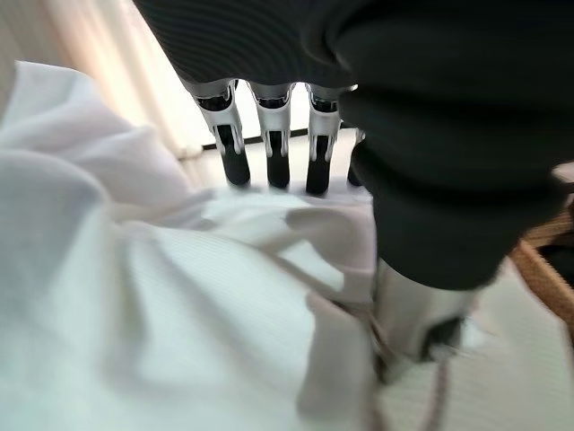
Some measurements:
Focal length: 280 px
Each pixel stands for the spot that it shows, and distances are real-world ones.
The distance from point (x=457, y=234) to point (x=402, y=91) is 1 inch.
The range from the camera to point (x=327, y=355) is 3 inches.
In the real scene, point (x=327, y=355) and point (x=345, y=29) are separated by 3 inches, point to point.
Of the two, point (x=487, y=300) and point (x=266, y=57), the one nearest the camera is point (x=266, y=57).
